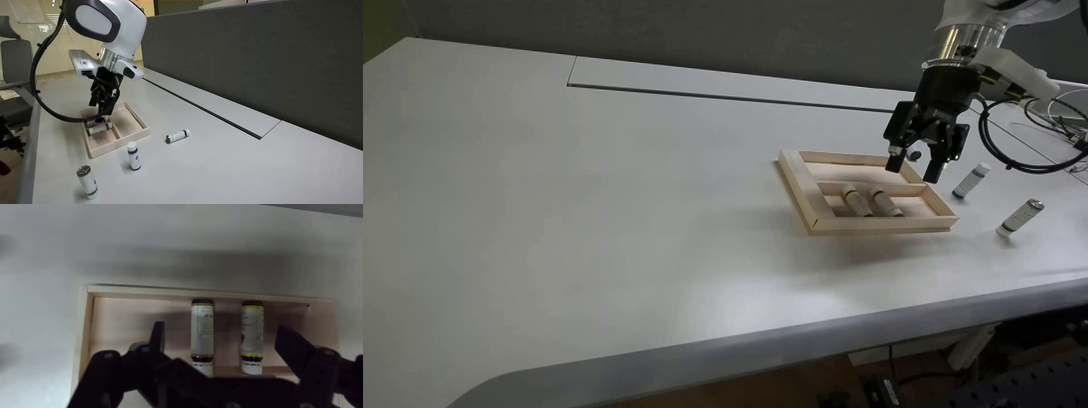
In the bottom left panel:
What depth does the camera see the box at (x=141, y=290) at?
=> 20.8 centimeters from the camera.
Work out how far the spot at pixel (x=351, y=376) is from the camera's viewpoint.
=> Its depth is about 11.2 centimeters.
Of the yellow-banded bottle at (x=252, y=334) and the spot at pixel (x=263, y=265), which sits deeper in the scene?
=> The spot at pixel (x=263, y=265), I'd say.
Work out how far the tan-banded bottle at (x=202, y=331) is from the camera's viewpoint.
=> Maybe 21.5 centimeters.
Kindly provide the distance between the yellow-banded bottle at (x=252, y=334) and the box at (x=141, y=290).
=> Around 12.8 centimeters, point to point.
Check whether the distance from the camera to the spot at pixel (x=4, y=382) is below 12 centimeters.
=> no
